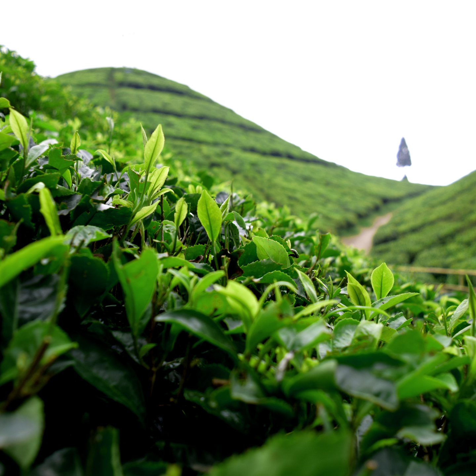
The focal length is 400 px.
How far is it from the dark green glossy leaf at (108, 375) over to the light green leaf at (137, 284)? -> 0.065m
